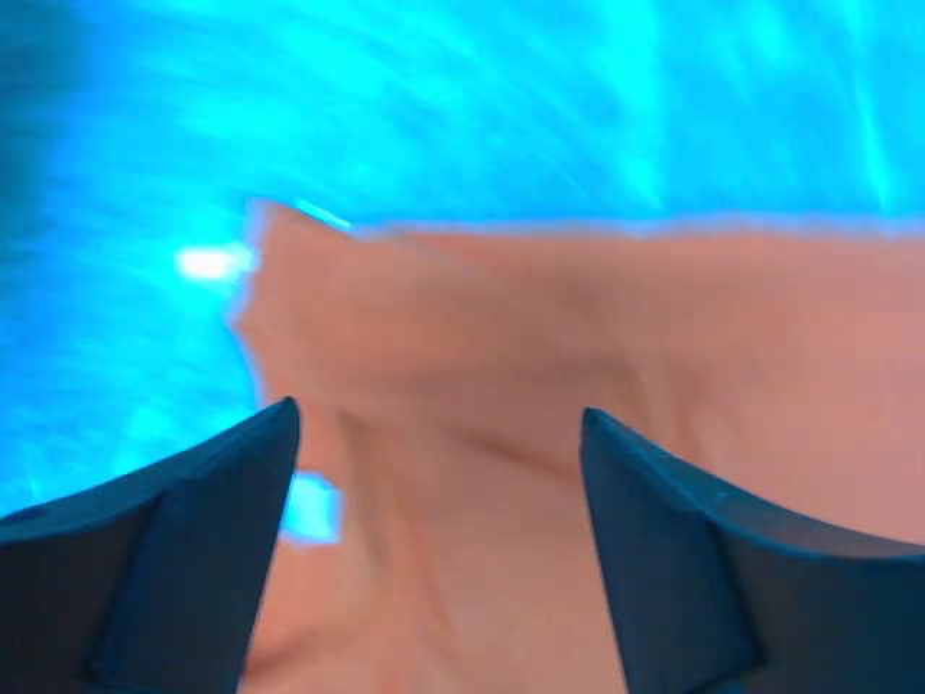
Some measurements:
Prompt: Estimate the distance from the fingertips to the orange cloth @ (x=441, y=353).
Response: 10.9 cm.

